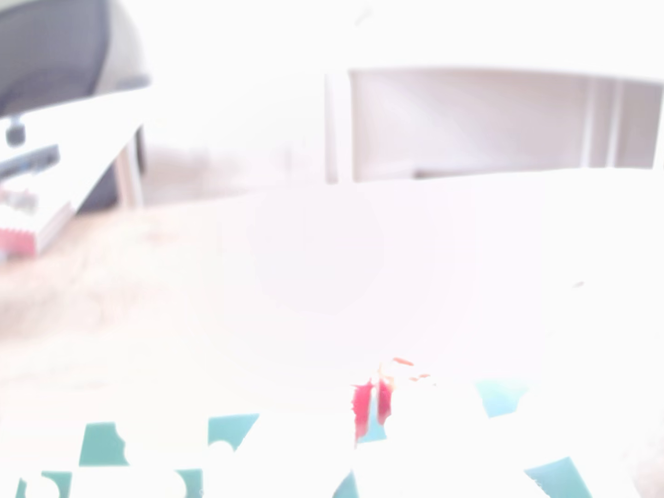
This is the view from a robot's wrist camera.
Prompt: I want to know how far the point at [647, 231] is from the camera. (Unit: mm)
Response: about 485 mm

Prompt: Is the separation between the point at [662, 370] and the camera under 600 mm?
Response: yes

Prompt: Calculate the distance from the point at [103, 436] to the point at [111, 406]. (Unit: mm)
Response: about 25 mm

